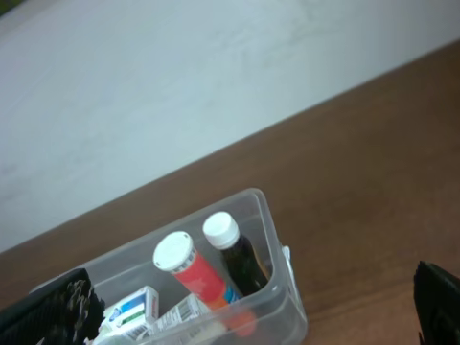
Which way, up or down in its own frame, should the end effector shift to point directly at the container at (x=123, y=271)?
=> Down
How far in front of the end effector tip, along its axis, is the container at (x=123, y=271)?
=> 0.222 metres
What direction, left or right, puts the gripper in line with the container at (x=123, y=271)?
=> Left
